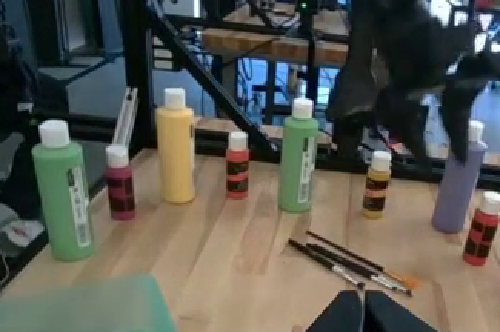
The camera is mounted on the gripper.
Operator: Width across the green bottle near <59, 160>, please. (in centimeters) Return JSON.
Robot: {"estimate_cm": 4.8}
Operator: Give me the range from the camera to the green bottle near <59, 160>. (in centimeters) Return JSON.
Robot: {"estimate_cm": 53.3}
Operator: How much length does the green bottle near <59, 160> have? (in centimeters) Return JSON.
Robot: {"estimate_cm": 16.3}
